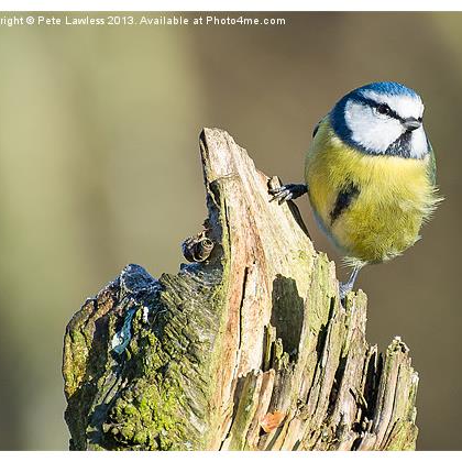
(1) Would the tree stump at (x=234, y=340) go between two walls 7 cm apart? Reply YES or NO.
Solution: NO.
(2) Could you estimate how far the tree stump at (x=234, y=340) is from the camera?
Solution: 45.4 cm.
